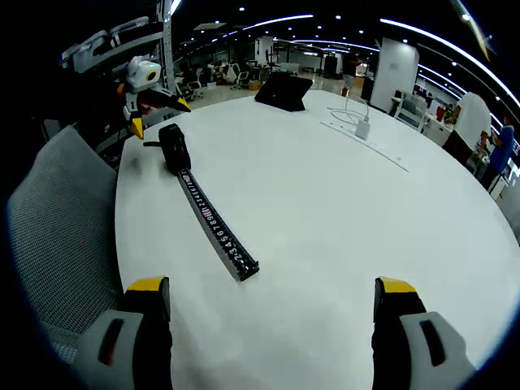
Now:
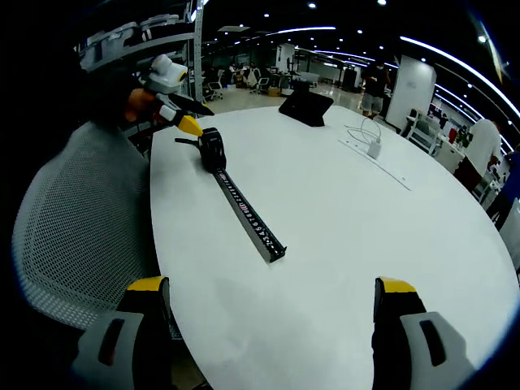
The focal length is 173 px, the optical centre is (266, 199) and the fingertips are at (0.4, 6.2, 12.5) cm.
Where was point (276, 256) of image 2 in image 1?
[246, 274]
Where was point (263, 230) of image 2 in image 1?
[230, 240]
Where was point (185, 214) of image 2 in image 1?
[147, 226]
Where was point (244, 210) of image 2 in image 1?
[207, 217]
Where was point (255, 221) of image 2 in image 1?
[220, 229]
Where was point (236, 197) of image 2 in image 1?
[200, 200]
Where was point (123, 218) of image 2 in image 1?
[89, 237]
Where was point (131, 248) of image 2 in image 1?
[97, 269]
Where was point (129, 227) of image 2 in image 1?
[95, 246]
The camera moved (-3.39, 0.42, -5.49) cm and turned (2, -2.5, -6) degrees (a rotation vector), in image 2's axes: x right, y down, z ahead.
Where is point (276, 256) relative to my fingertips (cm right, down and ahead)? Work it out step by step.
Same point in image 1: (246, 274)
Lens distortion: small
Corrected for the turn = (246, 274) rotated by (-2, 2.5, 6) degrees = (245, 279)
Shift in x = 245 − 276 = -31 px
Pixels from centre = 245 − 266 = -21 px
Depth = (focal length × move right − pixels from centre × move ahead) ÷ shift = (173 × (-3.39) − (-21) × (-5.49)) ÷ (-31) = (-586.47 − 115.29) ÷ (-31) = -701.76 ÷ (-31) = 22.6 cm
Right of the camera ≈ 1.3 cm
Down from the camera ≈ 7.7 cm
From the fingertips = (right, down, depth) − fingertips = (1.3, 7.7, 22.6) − (0.4, 6.2, 12.5) = (0.9, 1.5, 10.1) cm
Is that point where the fingertips would close? no
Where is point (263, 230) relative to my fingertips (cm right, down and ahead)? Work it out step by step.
Same point in image 1: (230, 240)
Lens distortion: small
Corrected for the turn = (230, 240) rotated by (-2, 2.5, 6) degrees = (233, 242)
Shift in x = 233 − 263 = -30 px
Pixels from centre = 233 − 266 = -33 px
Depth = (focal length × move right − pixels from centre × move ahead) ÷ shift = (173 × (-3.39) − (-33) × (-5.49)) ÷ (-30) = (-586.47 − 181.17) ÷ (-30) = -767.64 ÷ (-30) = 25.6 cm
Right of the camera = (x − centre x) × depth ÷ focal length = (263 − 266) × 25.6 ÷ 173 = -0.4 cm
Down from the camera = (y − centre y) × depth ÷ focal length = (230 − 199) × 25.6 ÷ 173 = 4.6 cm
From the fingertips = (right, down, depth) − fingertips = (-0.4, 4.6, 25.6) − (0.4, 6.2, 12.5) = (-0.8, -1.6, 13.1) cm
Is that point where the fingertips would close? no
